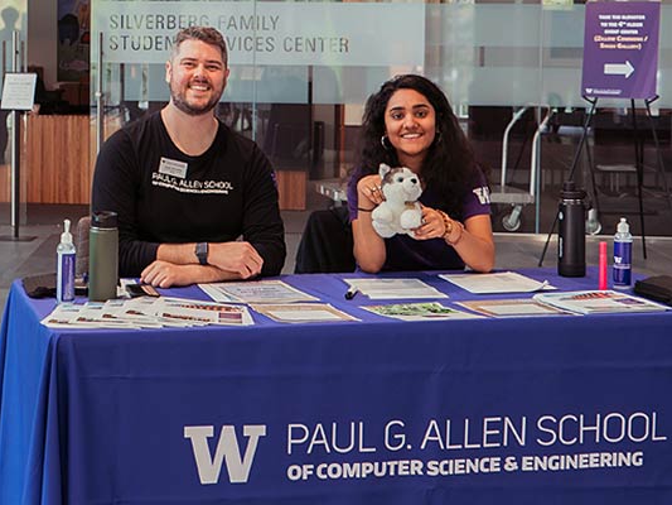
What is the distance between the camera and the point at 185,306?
288 centimetres

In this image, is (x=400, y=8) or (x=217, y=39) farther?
(x=400, y=8)

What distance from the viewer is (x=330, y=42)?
30.3ft

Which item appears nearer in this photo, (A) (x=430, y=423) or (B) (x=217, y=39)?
(A) (x=430, y=423)

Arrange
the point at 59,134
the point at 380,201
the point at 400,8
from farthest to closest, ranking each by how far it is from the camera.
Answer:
the point at 59,134 > the point at 400,8 > the point at 380,201

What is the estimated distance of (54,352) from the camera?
8.23ft

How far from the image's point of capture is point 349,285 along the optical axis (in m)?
3.25

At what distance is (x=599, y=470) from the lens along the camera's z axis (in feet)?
9.25

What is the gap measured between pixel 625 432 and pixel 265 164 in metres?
1.34

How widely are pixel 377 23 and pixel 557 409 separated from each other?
6670mm

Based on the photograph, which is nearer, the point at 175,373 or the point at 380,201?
the point at 175,373

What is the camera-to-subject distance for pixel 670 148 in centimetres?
942

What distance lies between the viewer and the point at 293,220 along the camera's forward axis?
380 inches

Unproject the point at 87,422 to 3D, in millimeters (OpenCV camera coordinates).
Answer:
(-474, 324, 2565)

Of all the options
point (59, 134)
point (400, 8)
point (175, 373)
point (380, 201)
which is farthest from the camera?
point (59, 134)

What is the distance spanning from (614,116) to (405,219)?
6292mm

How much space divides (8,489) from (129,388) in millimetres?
444

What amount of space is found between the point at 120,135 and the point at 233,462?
1.26m

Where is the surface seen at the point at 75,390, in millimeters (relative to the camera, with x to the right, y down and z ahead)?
(-491, 260, 2530)

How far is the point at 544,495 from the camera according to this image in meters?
2.81

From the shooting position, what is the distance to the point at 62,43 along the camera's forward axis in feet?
46.8

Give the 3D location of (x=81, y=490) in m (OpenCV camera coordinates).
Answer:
(-0.48, 0.45, 2.54)

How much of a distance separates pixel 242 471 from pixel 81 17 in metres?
12.2
